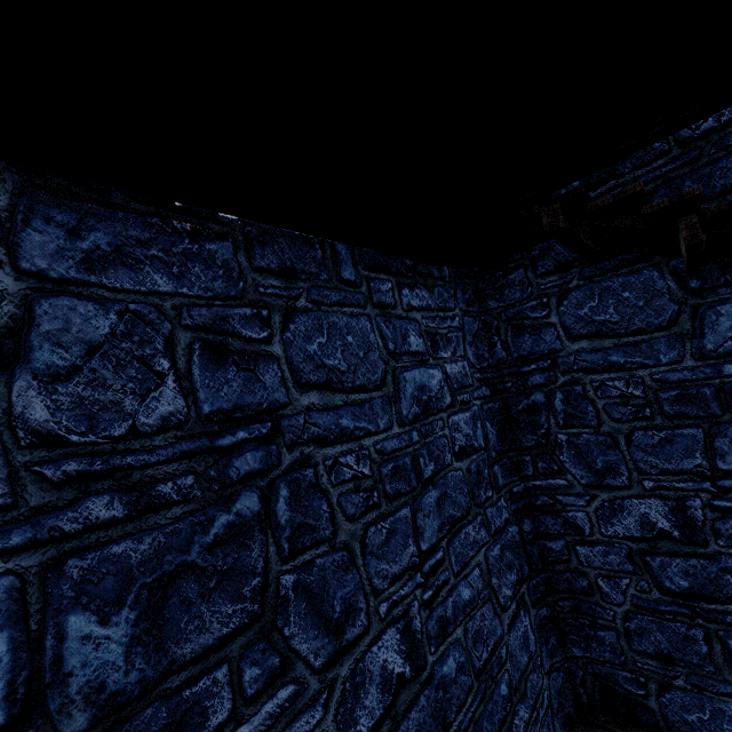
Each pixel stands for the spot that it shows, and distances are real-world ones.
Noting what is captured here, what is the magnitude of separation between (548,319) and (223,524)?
475 centimetres

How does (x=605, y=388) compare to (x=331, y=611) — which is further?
(x=605, y=388)

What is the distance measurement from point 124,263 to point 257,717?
2838 mm

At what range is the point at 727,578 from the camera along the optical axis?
4105 millimetres

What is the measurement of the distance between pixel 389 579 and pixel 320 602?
30.5 inches

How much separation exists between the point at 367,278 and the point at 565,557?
4.81m

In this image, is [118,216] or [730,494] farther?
[730,494]

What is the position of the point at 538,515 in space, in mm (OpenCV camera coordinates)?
(2511, 2178, 5340)

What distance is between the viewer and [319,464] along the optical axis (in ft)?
9.58

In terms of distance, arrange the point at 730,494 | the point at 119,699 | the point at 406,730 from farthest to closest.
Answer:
the point at 730,494 > the point at 406,730 > the point at 119,699

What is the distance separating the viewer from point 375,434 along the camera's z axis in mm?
3469

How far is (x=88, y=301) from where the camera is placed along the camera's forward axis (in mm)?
2016

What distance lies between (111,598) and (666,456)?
5496 millimetres

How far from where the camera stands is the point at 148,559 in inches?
77.4

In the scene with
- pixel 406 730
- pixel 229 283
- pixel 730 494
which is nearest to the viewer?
pixel 229 283

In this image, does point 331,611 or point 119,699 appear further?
point 331,611

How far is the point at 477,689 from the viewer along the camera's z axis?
12.4 feet

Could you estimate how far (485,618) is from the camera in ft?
13.6

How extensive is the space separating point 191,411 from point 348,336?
1601 mm

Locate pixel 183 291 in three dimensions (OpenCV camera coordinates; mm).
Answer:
(-1202, -494, 2412)

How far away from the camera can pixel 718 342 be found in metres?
4.01

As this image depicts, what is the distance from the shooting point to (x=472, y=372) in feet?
17.1

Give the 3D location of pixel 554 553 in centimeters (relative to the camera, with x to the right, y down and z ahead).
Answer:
(271, 269, 527)
